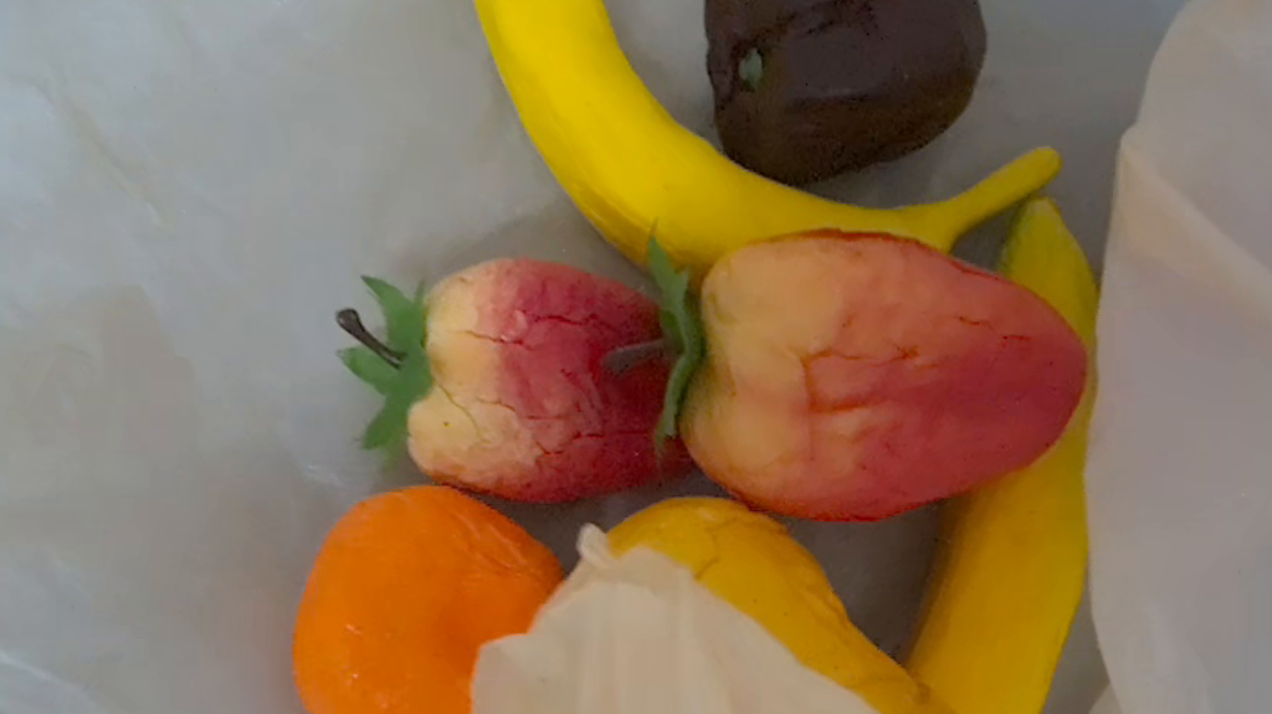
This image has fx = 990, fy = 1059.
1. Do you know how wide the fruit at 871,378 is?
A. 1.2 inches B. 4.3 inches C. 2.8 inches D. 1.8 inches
C.
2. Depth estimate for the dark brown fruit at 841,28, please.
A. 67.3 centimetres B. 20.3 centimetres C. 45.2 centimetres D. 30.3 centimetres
B.
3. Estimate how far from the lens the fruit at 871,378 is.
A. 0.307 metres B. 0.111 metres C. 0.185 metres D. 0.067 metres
C.
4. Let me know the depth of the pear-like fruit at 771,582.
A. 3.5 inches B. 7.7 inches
B.
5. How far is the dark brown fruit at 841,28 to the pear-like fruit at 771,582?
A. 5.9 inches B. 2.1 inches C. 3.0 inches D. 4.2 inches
D.
